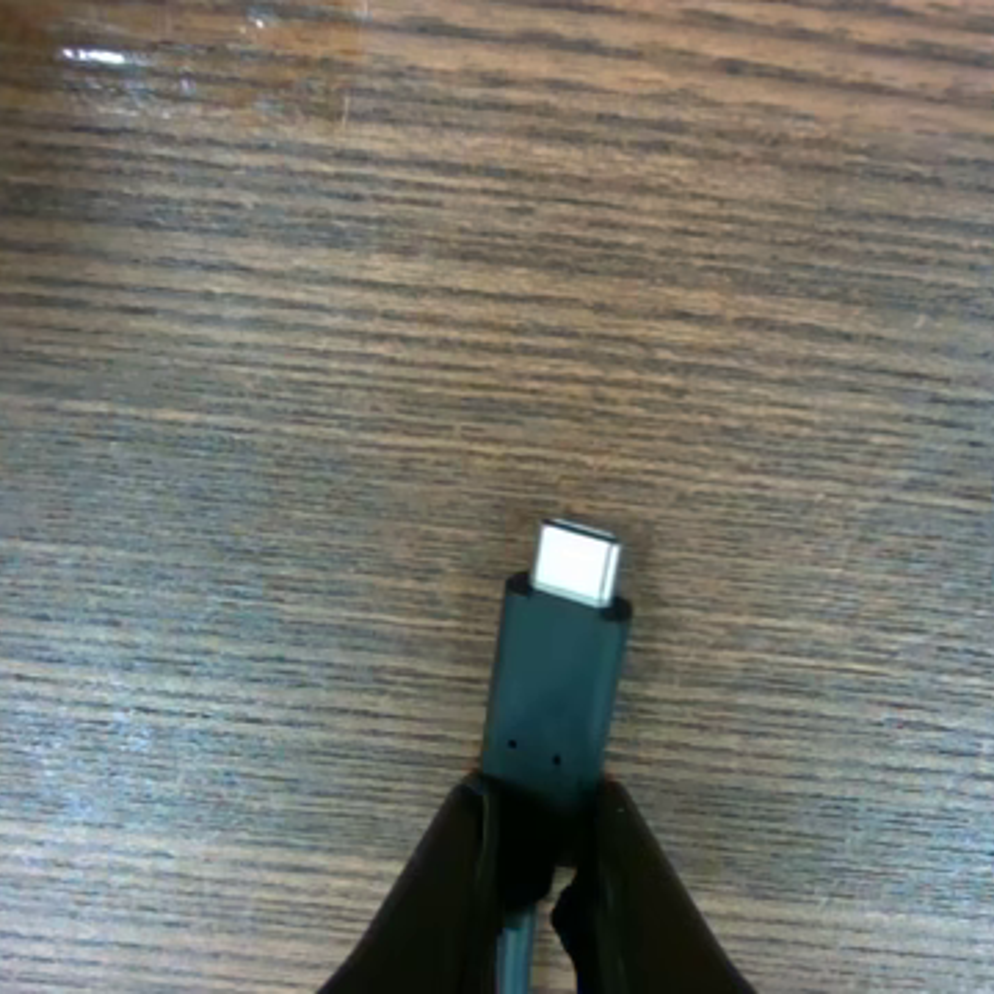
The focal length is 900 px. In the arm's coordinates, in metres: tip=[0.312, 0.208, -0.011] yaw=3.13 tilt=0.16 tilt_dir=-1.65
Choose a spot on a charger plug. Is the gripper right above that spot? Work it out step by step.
Charger plug: pixel (564, 677)
Spot straight below the gripper: (539, 822)
Offset right in the picture ≈ 0.003 m
Offset up in the picture ≈ 0.019 m
Picture right, in the arm's axes = (cos(yaw), sin(yaw)) = (cos(3.13), sin(3.13)) = (-1.000, 0.012)
Picture up, in the arm's axes = (-sin(yaw), cos(yaw)) = (-0.012, -1.000)
Move = offset right × picture right + offset up × picture up = 0.003 × (-1.000, 0.012) + 0.019 × (-0.012, -1.000) = (-0.003, -0.019) m
New position = tip + move = (0.312, 0.208) + (-0.003, -0.019) = (0.309, 0.189) m
Length of the move = √((-0.003)² + (-0.019)²) = 0.019 m
Lined up (within 0.02 m)? 0.019 < 0.02, so yes
